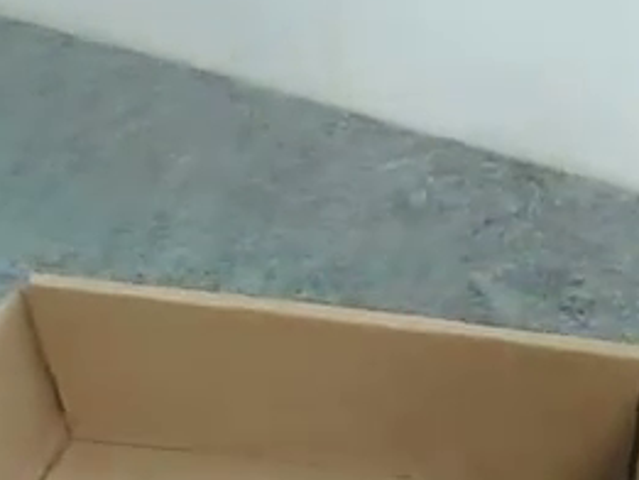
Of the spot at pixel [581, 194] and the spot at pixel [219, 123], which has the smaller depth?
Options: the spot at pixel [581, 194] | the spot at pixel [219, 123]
the spot at pixel [581, 194]

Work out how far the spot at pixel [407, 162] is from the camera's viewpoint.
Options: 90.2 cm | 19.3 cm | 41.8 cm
41.8 cm

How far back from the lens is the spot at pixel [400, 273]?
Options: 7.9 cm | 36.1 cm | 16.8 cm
36.1 cm

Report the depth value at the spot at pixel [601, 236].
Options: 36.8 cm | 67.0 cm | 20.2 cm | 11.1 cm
36.8 cm

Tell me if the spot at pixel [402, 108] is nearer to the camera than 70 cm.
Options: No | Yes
Yes

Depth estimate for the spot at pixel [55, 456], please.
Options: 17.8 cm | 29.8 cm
29.8 cm

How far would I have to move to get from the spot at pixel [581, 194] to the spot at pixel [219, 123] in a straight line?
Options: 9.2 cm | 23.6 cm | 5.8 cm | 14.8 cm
14.8 cm

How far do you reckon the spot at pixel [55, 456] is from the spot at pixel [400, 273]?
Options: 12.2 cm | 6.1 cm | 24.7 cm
12.2 cm

